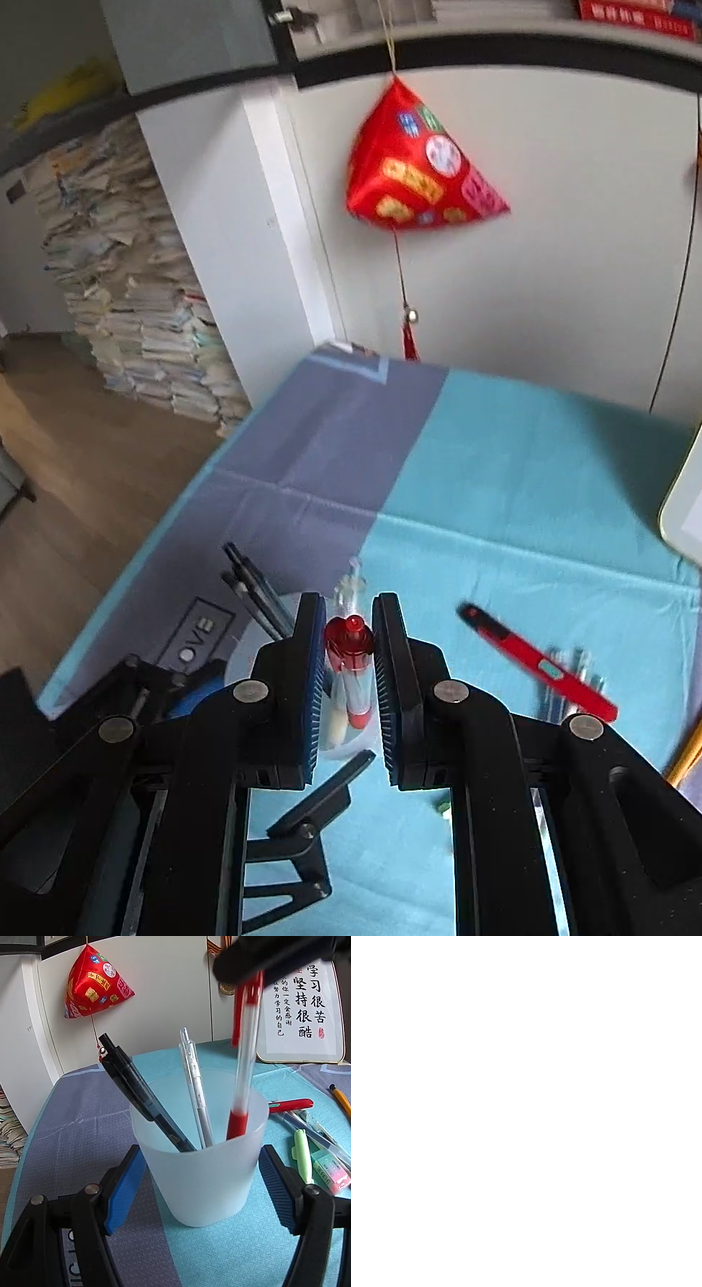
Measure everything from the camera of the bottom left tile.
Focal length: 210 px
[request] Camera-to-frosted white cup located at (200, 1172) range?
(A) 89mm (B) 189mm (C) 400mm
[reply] A
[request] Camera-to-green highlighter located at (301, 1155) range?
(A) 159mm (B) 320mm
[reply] A
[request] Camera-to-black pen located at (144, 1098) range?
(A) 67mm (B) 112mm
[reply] B
